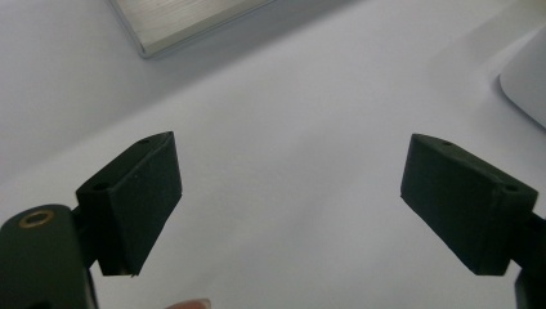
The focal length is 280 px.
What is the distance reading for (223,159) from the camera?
0.198 metres

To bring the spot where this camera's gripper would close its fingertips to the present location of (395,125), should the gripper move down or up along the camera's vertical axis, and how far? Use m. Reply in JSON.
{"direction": "up", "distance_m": 0.024}

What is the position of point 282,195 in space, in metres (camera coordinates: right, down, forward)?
(0.006, 0.027, 0.187)

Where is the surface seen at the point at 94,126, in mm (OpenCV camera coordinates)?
(-135, -21, 210)

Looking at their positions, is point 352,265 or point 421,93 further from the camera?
point 421,93

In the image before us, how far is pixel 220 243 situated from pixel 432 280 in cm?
12.9

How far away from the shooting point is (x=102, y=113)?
214 millimetres

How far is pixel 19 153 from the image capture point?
201 millimetres

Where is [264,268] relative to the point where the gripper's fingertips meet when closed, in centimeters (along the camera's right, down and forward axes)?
(-1.5, 6.6, 5.6)

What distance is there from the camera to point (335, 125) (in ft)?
0.687

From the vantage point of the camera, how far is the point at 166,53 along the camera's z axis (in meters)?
0.240

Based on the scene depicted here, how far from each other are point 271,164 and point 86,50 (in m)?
0.193

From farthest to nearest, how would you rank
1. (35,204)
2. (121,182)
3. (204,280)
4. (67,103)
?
1. (67,103)
2. (35,204)
3. (204,280)
4. (121,182)

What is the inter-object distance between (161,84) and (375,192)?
18.3 cm

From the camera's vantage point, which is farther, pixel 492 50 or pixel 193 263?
pixel 492 50

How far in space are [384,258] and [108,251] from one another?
0.153 m

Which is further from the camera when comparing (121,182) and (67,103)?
(67,103)

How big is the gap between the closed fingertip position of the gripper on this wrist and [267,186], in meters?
0.082

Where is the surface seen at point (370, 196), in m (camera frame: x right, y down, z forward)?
(0.065, 0.028, 0.187)

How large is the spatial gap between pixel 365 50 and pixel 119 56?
0.212 meters

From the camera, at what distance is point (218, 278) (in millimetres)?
165

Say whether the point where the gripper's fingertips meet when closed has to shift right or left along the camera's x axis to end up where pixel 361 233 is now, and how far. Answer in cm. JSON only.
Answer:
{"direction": "right", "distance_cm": 4.6}

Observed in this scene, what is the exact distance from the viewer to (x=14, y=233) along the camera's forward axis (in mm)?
60

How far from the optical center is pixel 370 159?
7.80 inches

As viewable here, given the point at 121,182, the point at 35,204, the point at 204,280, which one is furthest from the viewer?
the point at 35,204

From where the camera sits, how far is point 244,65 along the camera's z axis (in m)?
0.234
